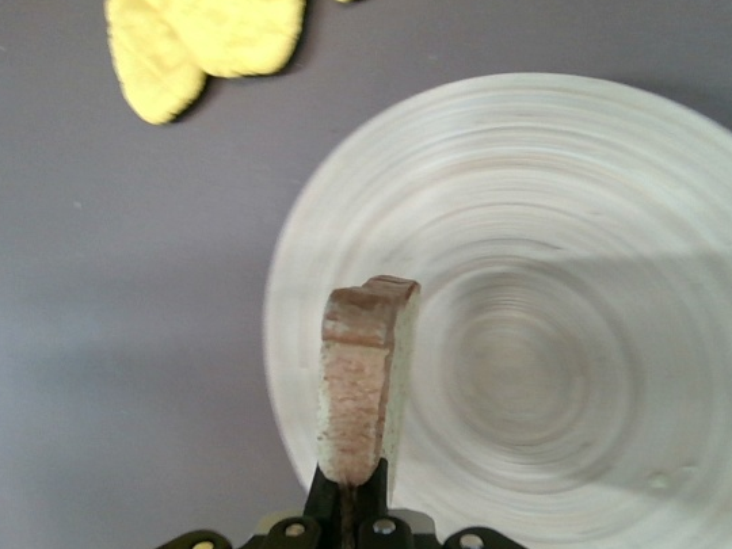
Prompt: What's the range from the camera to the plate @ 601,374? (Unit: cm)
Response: 24.9 cm.

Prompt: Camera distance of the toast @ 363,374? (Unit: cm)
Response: 14.1 cm.

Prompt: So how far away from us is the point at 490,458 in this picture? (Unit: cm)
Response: 29.0 cm.

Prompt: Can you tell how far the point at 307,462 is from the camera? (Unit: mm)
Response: 344 mm.

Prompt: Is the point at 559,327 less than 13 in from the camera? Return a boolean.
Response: True

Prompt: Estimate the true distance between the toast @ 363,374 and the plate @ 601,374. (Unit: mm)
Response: 159 mm.

